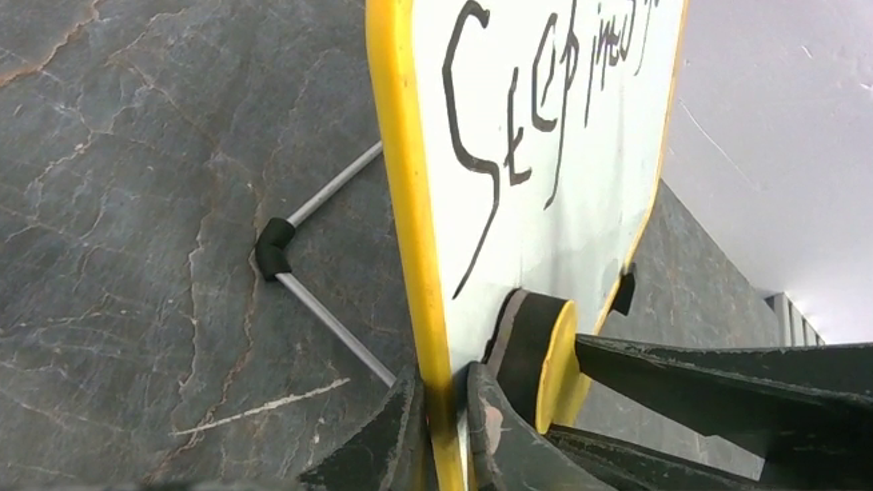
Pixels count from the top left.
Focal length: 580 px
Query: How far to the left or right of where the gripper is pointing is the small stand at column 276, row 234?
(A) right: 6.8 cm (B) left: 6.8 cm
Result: (B) left: 6.8 cm
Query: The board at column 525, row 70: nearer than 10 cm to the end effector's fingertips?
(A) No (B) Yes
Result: (B) Yes
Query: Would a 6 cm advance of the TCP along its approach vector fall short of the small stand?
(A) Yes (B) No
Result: (A) Yes
